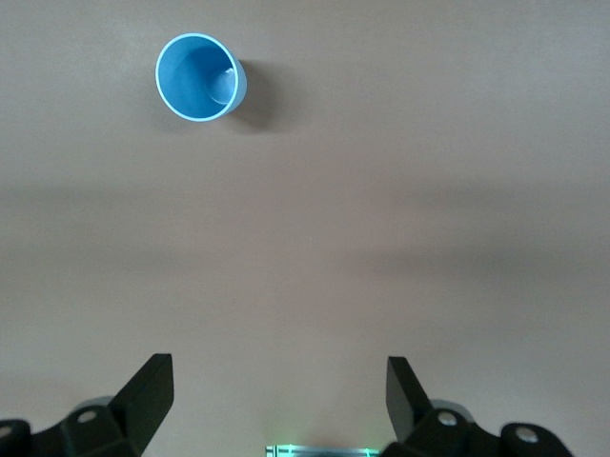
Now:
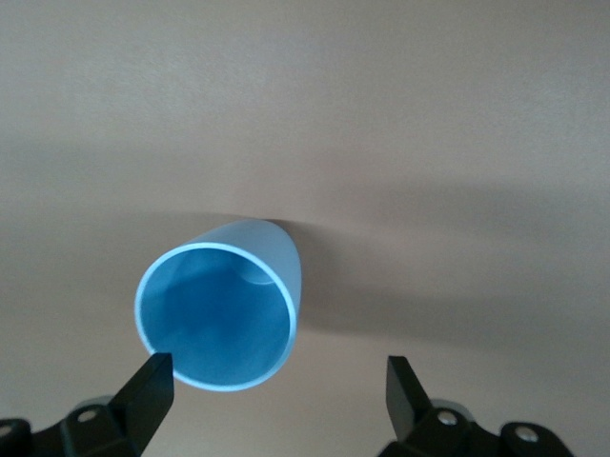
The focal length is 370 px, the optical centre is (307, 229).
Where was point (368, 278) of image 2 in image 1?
[289, 91]
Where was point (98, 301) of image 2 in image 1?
[124, 133]
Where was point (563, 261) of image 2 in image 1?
[403, 63]
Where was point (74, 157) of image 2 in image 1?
[97, 33]
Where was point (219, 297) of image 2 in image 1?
[199, 103]
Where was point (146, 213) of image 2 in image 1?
[148, 66]
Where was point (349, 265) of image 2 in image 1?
[277, 84]
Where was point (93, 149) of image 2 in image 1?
[109, 26]
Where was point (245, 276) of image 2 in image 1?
[214, 100]
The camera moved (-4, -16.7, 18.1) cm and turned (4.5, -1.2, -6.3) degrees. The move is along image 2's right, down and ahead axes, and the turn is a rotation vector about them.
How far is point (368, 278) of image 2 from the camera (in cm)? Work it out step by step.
Same point in image 1: (289, 91)
Lens distortion: small
Corrected for the turn = (289, 91) rotated by (-4.5, 1.2, 6.3) degrees = (310, 123)
Disparity in y = 123 - 278 = -155 px
Pixels from centre = 123 - 229 = -106 px
Depth = (focal length * move down - pixels from centre * move ahead) / disparity = (370 * (-16.7) - (-106) * 18.1) / (-155) = (-6179 - (-1918.6)) / (-155) = -4260.4 / (-155) = 27.5 cm
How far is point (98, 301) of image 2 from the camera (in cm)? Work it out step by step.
Same point in image 1: (124, 133)
Lens distortion: small
Corrected for the turn = (124, 133) rotated by (-4.5, 1.2, 6.3) degrees = (147, 146)
Disparity in y = 146 - 301 = -155 px
Pixels from centre = 146 - 229 = -83 px
Depth = (focal length * move down - pixels from centre * move ahead) / disparity = (370 * (-16.7) - (-83) * 18.1) / (-155) = (-6179 - (-1502.3)) / (-155) = -4676.7 / (-155) = 30.2 cm
